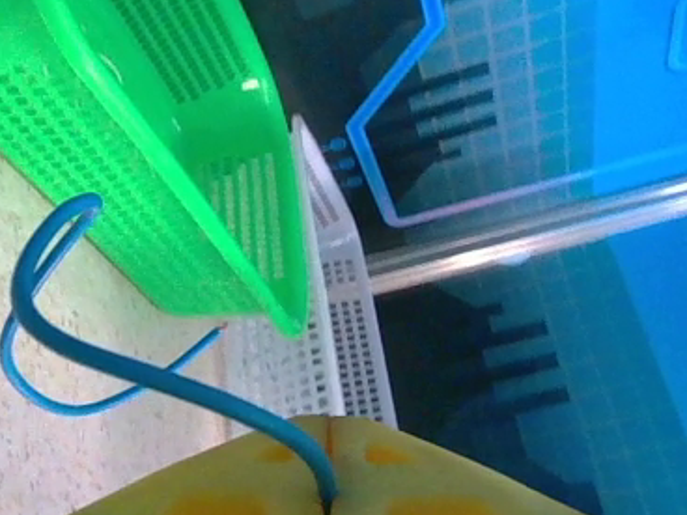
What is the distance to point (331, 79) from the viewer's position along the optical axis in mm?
694

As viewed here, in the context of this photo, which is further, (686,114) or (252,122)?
(686,114)

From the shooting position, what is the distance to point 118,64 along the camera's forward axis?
0.540m

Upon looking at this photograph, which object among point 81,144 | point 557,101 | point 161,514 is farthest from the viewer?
point 557,101

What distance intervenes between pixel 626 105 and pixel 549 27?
17.4 cm

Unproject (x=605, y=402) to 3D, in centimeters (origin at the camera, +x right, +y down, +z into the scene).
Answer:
(30.3, 16.6, 86.8)

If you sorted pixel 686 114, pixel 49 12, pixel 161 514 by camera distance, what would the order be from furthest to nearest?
1. pixel 686 114
2. pixel 49 12
3. pixel 161 514

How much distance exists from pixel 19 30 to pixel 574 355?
0.767 meters

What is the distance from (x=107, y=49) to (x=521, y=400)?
2.052ft

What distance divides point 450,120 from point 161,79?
32.2cm

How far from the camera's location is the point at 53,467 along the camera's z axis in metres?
0.363

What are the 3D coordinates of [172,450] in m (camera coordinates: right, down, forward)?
(-0.115, 0.129, 0.498)

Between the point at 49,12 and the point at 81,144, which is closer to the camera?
the point at 49,12

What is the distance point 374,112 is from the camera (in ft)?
2.446

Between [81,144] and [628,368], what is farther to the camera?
[628,368]

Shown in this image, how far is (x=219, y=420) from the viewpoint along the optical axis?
1.946 ft

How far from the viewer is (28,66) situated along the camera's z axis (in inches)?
12.00

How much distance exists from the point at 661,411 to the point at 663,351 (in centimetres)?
7.1

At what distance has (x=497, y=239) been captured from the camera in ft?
3.157

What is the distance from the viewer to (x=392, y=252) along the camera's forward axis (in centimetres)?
98.3

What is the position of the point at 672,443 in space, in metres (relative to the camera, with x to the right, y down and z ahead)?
(0.362, 0.203, 0.831)

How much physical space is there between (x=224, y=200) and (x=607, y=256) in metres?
0.549

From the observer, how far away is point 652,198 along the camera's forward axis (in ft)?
3.054
